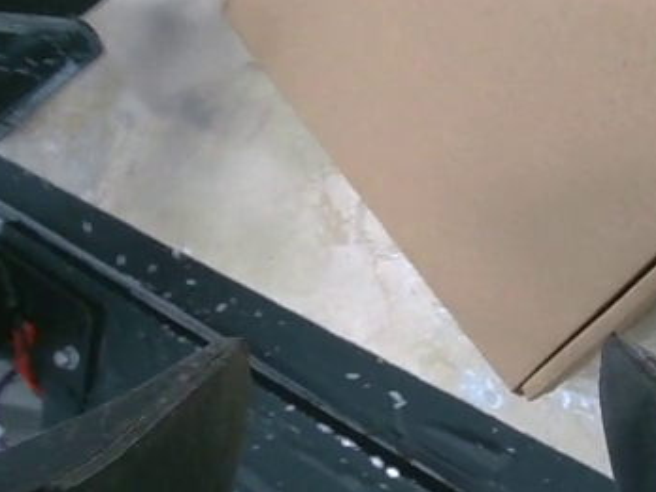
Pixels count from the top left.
* **depth reading for the spot at pixel 513,223:** 22.4cm.
* **the spot at pixel 85,46 z distance from camera:** 26.0cm.
* **depth of the spot at pixel 168,206:** 39.8cm.
* **measured distance the spot at pixel 181,455 to the spot at pixel 168,206:** 29.6cm.
